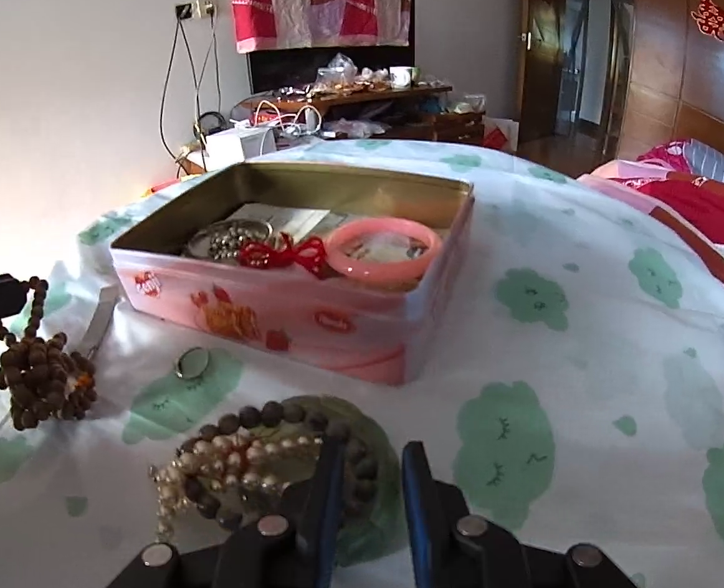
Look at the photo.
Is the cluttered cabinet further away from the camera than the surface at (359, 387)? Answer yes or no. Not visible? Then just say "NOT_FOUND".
yes

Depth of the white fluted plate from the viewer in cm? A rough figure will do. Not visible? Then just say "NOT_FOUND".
NOT_FOUND

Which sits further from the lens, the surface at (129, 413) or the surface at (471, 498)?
the surface at (129, 413)

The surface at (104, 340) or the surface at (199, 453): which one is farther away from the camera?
the surface at (104, 340)

